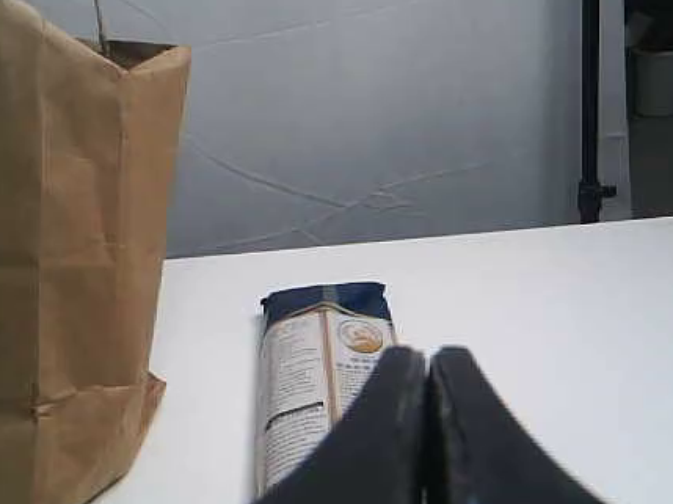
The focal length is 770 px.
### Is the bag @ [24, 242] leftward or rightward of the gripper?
left

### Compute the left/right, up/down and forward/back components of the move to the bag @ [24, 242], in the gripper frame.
18.9 cm left, then 6.7 cm down, then 25.4 cm forward

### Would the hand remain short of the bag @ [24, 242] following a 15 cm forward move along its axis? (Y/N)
Y

